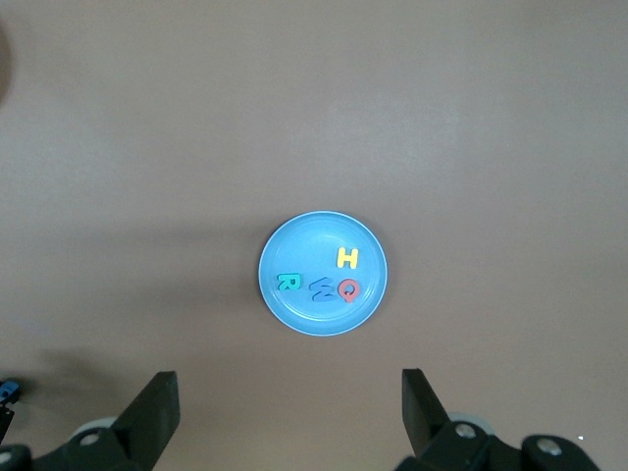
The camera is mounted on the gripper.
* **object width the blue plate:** 19.7 cm
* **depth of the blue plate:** 60.2 cm
